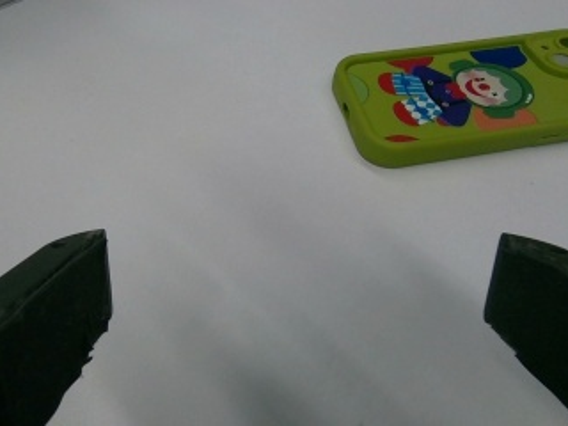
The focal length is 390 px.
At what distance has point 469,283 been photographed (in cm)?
15.2

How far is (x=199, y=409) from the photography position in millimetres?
126

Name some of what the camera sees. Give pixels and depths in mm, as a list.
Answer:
- green phone case [487, 94]: 202 mm

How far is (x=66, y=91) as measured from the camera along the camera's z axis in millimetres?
219

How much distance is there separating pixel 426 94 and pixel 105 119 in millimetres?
171

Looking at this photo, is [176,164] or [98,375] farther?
[176,164]

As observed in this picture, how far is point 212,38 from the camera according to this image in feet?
0.818

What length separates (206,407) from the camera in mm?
126

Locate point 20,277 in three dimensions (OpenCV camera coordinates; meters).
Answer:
(-0.047, 0.011, 0.065)

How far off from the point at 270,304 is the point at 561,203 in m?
0.134

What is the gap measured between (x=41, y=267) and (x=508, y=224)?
0.171 meters

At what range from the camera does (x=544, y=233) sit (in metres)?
0.165

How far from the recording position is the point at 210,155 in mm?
190

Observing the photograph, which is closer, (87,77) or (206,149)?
(206,149)

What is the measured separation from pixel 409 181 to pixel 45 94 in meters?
0.208

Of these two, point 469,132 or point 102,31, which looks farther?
point 102,31

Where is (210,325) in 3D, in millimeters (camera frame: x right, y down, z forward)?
(-28, 42, 141)

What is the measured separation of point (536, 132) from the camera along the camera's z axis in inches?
7.43
